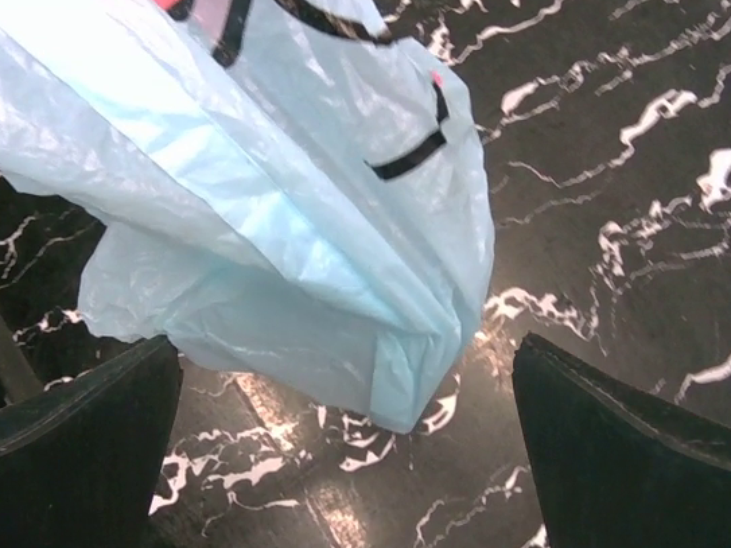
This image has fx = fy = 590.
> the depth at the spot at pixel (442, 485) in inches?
around 13.4 inches
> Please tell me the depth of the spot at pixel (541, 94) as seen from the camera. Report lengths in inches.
around 14.0 inches
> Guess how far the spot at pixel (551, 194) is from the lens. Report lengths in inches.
around 13.8 inches
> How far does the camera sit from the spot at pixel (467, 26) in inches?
around 14.2 inches
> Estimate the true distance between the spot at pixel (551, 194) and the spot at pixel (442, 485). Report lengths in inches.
around 7.2 inches
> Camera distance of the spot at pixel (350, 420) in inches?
around 13.5 inches
